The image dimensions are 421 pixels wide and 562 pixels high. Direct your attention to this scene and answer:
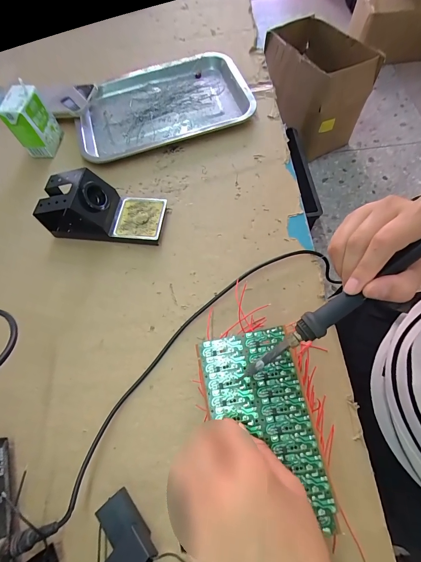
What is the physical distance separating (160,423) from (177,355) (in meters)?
0.075

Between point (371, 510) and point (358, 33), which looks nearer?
point (371, 510)

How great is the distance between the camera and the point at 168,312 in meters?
0.367

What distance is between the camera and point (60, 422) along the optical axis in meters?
0.324

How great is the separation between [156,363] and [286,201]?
11.46 inches

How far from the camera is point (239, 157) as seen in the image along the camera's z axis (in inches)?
18.16

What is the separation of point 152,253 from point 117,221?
0.070 m

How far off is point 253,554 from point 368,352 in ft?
1.046

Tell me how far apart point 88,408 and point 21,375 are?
0.095 metres

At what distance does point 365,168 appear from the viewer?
140.5 centimetres

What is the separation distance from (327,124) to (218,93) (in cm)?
95.8

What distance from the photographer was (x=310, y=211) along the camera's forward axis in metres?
1.108

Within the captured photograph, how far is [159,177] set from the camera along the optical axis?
0.461 meters

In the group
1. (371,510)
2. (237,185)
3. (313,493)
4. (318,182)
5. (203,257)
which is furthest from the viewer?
(318,182)

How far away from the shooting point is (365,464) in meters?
0.286

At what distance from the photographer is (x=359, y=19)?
176.6 cm

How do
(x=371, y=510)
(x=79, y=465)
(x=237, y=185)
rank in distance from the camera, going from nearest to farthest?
(x=371, y=510), (x=79, y=465), (x=237, y=185)

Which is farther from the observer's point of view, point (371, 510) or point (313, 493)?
point (371, 510)

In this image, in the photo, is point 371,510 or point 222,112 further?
point 222,112

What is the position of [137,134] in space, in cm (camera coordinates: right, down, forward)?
(-12.9, -25.8, 50.0)

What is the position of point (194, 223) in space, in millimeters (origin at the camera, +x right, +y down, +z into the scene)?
(-23, -85, 420)

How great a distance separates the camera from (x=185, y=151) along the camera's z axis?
47.7cm

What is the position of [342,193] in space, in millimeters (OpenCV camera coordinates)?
(624, -413, 1344)
